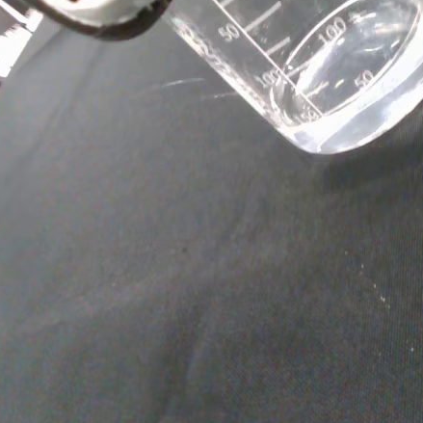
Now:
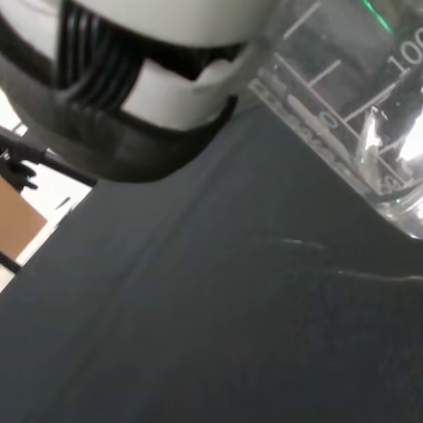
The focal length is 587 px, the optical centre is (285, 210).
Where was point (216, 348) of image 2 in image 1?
[113, 192]
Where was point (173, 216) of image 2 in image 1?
[72, 93]
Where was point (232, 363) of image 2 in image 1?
[128, 200]
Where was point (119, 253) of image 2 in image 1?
[26, 140]
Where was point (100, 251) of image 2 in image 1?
[9, 144]
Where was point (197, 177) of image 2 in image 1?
[91, 52]
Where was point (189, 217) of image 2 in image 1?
[85, 89]
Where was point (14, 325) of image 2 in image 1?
out of view
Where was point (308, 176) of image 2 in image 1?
hidden
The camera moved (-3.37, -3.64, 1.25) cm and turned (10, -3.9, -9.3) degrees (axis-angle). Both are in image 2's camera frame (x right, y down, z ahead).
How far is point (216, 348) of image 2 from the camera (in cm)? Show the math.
Match in image 1: (113, 192)
Lens distortion: small
With the camera's turn undone = (113, 192) rotated by (-10, 3.9, 9.3) degrees = (151, 270)
Parallax in y = 270 - 348 = -78 px
Pixels from centre = 270 - 210 = 60 px
Depth = (focal length * move down - pixels from centre * move ahead) / parallax = (587 * (-3.64) - 60 * 1.25) / (-78) = (-2136.68 - 75) / (-78) = -2211.68 / (-78) = 28.4 cm
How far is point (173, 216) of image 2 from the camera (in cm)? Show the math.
Match in image 1: (72, 93)
Lens distortion: small
With the camera's turn undone = (72, 93) rotated by (-10, 3.9, 9.3) degrees = (133, 170)
Parallax in y = 170 - 216 = -46 px
Pixels from centre = 170 - 210 = -40 px
Depth = (focal length * move down - pixels from centre * move ahead) / parallax = (587 * (-3.64) - (-40) * 1.25) / (-46) = (-2136.68 - (-50)) / (-46) = -2086.68 / (-46) = 45.4 cm
